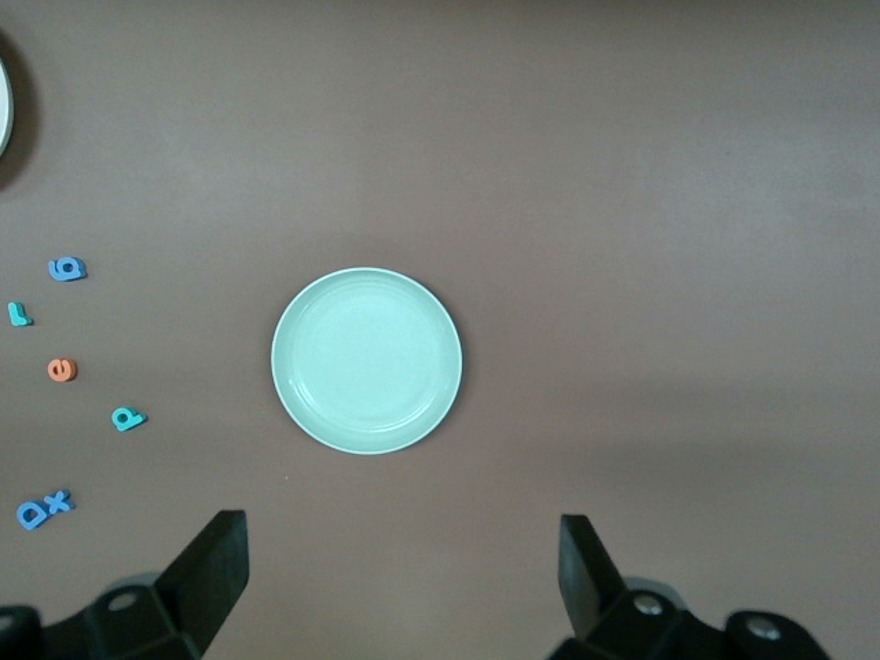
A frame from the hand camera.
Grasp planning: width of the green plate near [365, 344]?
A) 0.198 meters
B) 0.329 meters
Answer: A)
